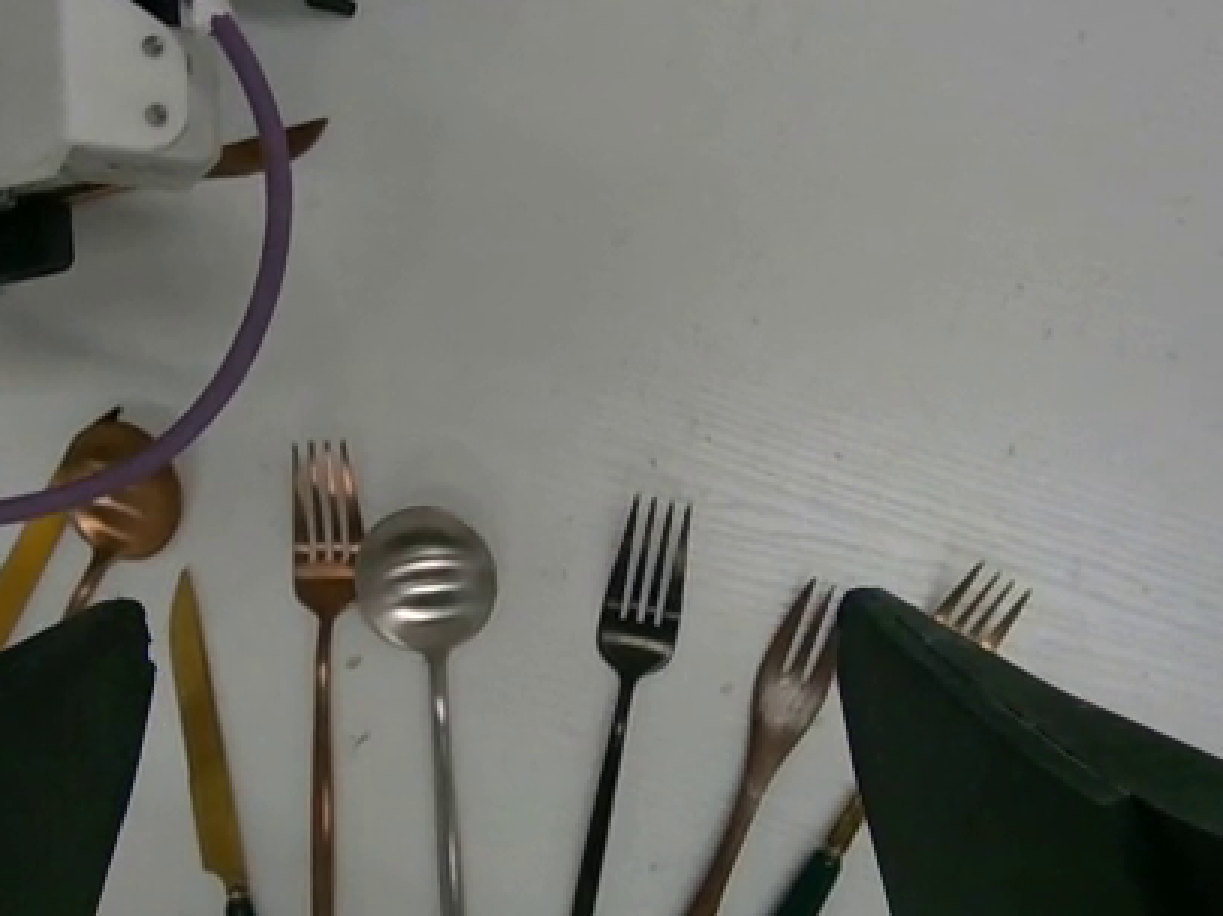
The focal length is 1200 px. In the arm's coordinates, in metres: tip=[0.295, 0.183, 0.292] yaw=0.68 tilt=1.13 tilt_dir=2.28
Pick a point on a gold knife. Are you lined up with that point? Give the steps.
Gold knife: at (215, 818)
Where the gripper would land if lowered vertically: (588, 720)
Offset right in the picture ≈ -0.128 m
Offset up in the picture ≈ -0.031 m
Picture right, in the arm's axes = (cos(yaw), sin(yaw)) = (cos(0.68), sin(0.68)) = (0.778, 0.629)
Picture up, in the arm's axes = (-sin(yaw), cos(yaw)) = (-0.629, 0.778)
Move = offset right × picture right + offset up × picture up = -0.128 × (0.778, 0.629) + (-0.031) × (-0.629, 0.778) = (-0.080, -0.105) m
Goal = tip + move = (0.295, 0.183) + (-0.080, -0.105) = (0.215, 0.078) m
Length of the move = √((-0.080)² + (-0.105)²) = 0.132 m
Lined up (within 0.02 m)? 0.132 ≥ 0.02, so no
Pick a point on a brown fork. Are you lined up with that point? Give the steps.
Brown fork: at (799, 667)
Where the gripper would land if lowered vertically: (588, 720)
Offset right in the picture ≈ 0.072 m
Offset up in the picture ≈ 0.015 m
Picture right, in the arm's axes = (cos(yaw), sin(yaw)) = (cos(0.68), sin(0.68)) = (0.778, 0.629)
Picture up, in the arm's axes = (-sin(yaw), cos(yaw)) = (-0.629, 0.778)
Move = offset right × picture right + offset up × picture up = 0.072 × (0.778, 0.629) + 0.015 × (-0.629, 0.778) = (0.047, 0.057) m
Goal = tip + move = (0.295, 0.183) + (0.047, 0.057) = (0.342, 0.240) m
Length of the move = √(0.047² + 0.057²) = 0.074 m
Lined up (within 0.02 m)? 0.074 ≥ 0.02, so no
